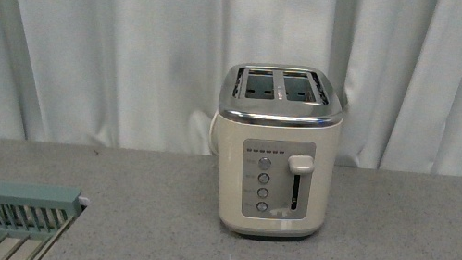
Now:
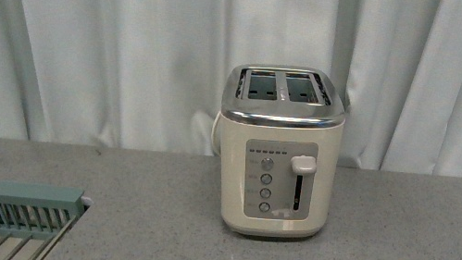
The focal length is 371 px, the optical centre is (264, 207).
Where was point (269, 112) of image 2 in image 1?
[267, 111]
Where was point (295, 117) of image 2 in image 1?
[293, 116]
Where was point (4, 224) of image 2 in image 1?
[1, 224]
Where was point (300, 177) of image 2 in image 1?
[297, 176]
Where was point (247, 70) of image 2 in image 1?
[245, 69]
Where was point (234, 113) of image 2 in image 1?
[231, 112]
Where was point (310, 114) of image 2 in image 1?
[308, 113]
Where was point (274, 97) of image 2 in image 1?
[271, 96]
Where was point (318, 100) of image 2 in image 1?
[316, 99]
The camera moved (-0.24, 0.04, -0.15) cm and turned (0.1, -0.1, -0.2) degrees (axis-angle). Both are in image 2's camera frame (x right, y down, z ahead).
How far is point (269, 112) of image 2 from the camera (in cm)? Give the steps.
In image 1: (267, 111)
Lens distortion: small
Without the rotation = (267, 111) rotated by (-0.1, 0.1, 0.2) degrees = (268, 112)
Shift in x = 268 - 269 = -1 px, too small to triangulate
Depth ≈ 42.2 cm
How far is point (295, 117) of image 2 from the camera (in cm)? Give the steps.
In image 1: (293, 116)
Lens distortion: small
Without the rotation = (293, 116) rotated by (-0.1, 0.1, 0.2) degrees = (294, 117)
Shift in x = 294 - 295 = -1 px, too small to triangulate
Depth ≈ 41.8 cm
